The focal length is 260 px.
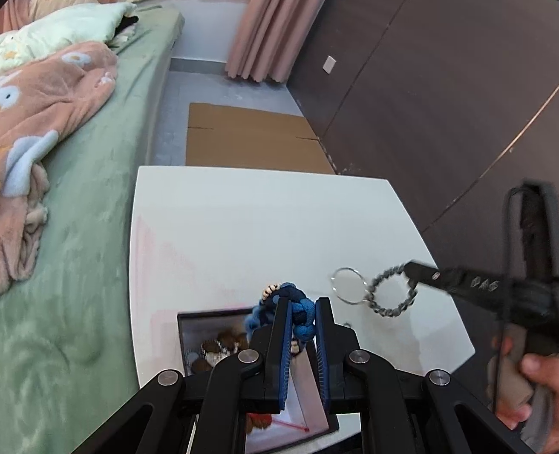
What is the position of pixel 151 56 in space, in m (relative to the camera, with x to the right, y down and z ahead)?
(-0.354, -0.456, 0.534)

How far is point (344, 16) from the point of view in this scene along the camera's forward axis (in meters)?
1.035

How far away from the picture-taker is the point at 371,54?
2.989 ft

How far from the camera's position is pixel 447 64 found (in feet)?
1.967

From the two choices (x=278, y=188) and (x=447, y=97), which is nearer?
(x=278, y=188)

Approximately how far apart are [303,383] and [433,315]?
0.763 ft

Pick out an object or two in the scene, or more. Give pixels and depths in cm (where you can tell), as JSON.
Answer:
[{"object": "blue braided bracelet", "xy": [295, 312]}, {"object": "open box", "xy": [321, 418], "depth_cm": 16.8}, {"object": "clear ring", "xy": [348, 285]}, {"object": "table", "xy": [256, 214], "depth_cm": 32.5}, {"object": "dark beaded bracelet", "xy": [391, 293]}, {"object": "green bed", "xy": [99, 205], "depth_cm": 26.0}]

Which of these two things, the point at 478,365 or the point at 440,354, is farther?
the point at 478,365

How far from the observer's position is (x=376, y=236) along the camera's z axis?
37.3cm

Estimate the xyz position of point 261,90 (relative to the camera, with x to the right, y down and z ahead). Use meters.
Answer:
(-0.127, -0.873, 1.513)

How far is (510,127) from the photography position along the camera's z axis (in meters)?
0.454

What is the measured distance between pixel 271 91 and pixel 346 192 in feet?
4.635

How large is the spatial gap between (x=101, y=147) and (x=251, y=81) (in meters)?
1.503

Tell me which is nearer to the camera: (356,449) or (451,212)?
(356,449)

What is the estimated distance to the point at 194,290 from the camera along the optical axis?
0.243 metres

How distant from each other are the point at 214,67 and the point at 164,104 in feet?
1.755

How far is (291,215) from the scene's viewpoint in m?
0.343

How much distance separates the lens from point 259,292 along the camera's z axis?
26.5cm
